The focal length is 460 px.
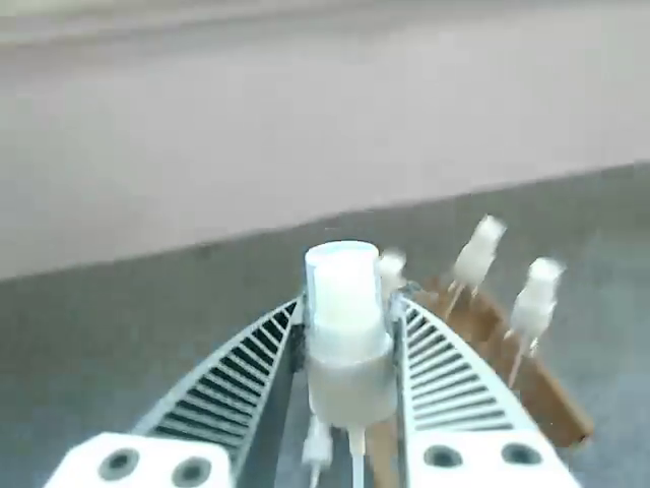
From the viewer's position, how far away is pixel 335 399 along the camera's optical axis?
4.79 inches

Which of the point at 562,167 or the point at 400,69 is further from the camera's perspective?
the point at 562,167

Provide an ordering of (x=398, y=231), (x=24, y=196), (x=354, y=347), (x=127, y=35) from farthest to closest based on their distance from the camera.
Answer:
(x=398, y=231) → (x=24, y=196) → (x=127, y=35) → (x=354, y=347)

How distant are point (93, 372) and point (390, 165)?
0.359 meters

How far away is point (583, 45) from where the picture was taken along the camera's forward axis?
17.78 inches

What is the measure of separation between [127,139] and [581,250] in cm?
47.4

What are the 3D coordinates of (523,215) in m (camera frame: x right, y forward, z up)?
(0.232, 0.537, 0.033)

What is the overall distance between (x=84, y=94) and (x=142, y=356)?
0.238 metres

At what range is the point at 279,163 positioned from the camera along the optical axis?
1.558ft

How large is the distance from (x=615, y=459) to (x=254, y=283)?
0.347m

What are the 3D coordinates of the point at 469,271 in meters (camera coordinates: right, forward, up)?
(0.102, 0.324, -0.020)

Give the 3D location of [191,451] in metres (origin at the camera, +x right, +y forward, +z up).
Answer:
(-0.022, 0.075, -0.034)

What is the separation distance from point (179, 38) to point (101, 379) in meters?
0.305

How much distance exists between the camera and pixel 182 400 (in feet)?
0.301

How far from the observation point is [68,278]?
1.652ft

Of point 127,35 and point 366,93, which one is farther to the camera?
point 366,93

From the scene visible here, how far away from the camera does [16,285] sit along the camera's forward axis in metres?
0.500

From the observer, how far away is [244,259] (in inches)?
20.07

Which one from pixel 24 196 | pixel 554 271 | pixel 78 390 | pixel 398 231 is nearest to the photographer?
pixel 554 271

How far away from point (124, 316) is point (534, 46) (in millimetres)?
483

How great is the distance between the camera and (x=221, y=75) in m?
0.405

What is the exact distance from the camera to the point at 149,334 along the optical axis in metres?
0.446

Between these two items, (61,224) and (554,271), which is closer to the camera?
(554,271)
